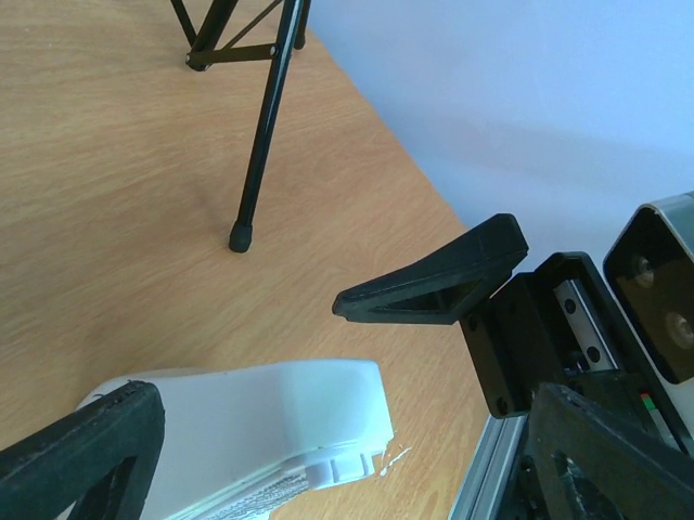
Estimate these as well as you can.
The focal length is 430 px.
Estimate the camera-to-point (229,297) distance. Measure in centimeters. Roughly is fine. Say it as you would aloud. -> Thirty-four centimetres
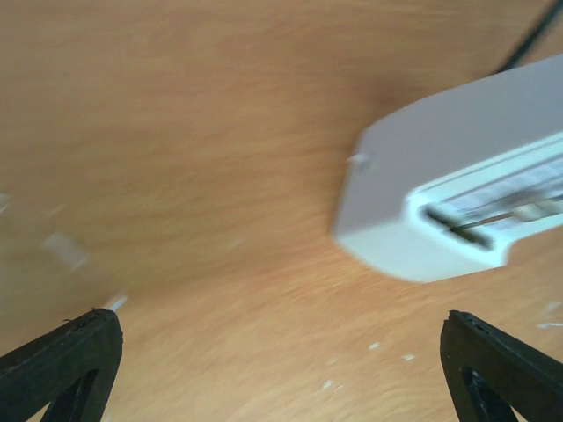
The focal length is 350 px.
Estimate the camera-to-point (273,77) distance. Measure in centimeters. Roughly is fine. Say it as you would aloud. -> Twenty-five centimetres
